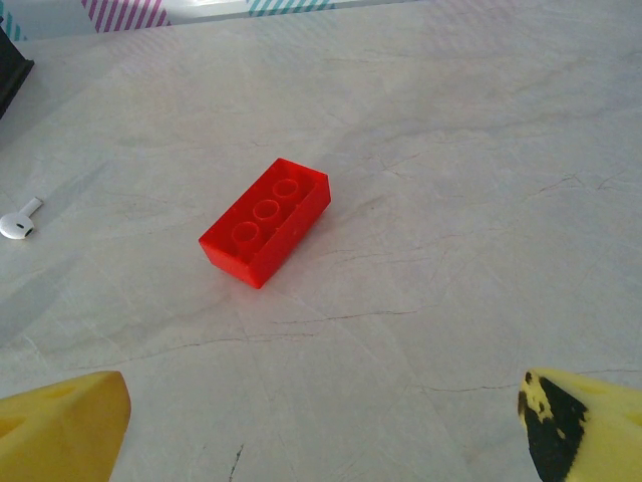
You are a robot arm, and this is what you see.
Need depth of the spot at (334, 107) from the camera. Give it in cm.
~27.1 cm

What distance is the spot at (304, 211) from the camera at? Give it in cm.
~18.9 cm

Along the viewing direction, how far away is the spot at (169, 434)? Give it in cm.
~15.4 cm

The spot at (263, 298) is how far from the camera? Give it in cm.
~18.6 cm

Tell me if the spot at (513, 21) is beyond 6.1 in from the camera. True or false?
True

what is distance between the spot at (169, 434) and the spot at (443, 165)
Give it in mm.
~190 mm

